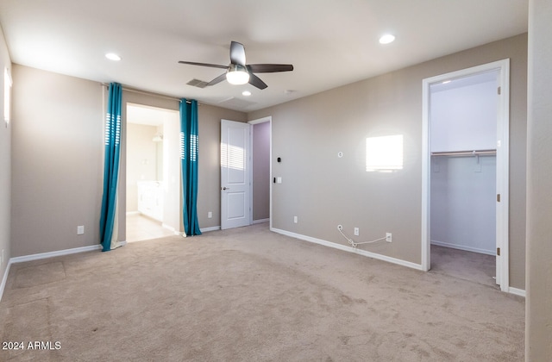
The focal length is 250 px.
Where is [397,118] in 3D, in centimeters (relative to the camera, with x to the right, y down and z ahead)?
(177, -91, 359)

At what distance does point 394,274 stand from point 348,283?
0.74m

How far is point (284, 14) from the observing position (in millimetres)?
2350

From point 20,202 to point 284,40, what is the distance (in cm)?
426

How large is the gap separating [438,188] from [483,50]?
2.51 metres

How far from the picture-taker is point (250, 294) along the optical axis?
2625 millimetres

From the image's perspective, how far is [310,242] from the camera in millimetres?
4688

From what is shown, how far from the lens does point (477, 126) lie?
4250 mm

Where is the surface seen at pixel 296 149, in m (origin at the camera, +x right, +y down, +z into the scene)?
(0.42, -0.65, 5.05)

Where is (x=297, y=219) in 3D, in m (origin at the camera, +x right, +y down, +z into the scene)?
(0.45, 0.78, 5.02)

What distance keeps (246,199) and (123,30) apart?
4125 millimetres

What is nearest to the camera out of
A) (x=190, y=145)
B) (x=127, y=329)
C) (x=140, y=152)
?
(x=127, y=329)

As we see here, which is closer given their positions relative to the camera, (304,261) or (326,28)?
(326,28)

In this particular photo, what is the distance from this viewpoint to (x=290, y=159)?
17.0 ft

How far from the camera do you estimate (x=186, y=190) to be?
16.5ft

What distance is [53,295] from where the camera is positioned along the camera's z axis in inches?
101

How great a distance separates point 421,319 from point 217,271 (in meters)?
2.30

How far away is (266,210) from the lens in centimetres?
670

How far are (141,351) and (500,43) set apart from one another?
457cm

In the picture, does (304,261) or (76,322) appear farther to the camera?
(304,261)

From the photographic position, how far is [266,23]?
2496 mm

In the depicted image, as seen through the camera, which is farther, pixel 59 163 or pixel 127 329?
pixel 59 163

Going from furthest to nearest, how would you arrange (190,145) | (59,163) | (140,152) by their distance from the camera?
(140,152)
(190,145)
(59,163)
